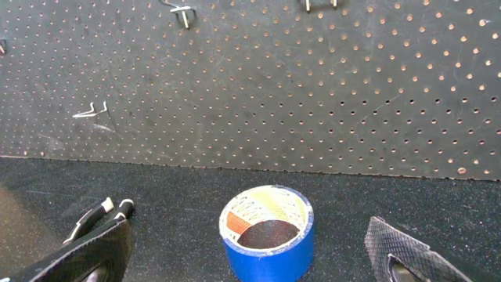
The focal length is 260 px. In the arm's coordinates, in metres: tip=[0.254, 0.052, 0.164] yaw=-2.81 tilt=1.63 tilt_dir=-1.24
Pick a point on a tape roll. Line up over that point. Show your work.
Tape roll: pixel (267, 230)
Going straight down, the gripper lands: below the picture
Error right in the picture ≈ -0.011 m
Error up in the picture ≈ 0.128 m
Picture right, in the arm's axes = (cos(yaw), sin(yaw)) = (cos(-2.81), sin(-2.81)) = (-0.946, -0.326)
Picture up, in the arm's axes = (-sin(yaw), cos(yaw)) = (0.326, -0.946)
Move = error right · picture right + error up · picture up = -0.011 · (-0.946, -0.326) + 0.128 · (0.326, -0.946) = (0.052, -0.118) m
New position = tip + move = (0.254, 0.052) + (0.052, -0.118) = (0.306, -0.066) m
Length of the move = √(0.052² + (-0.118)²) = 0.129 m
Lined up already (within 0.02 m)? 0.129 ≥ 0.02, so no
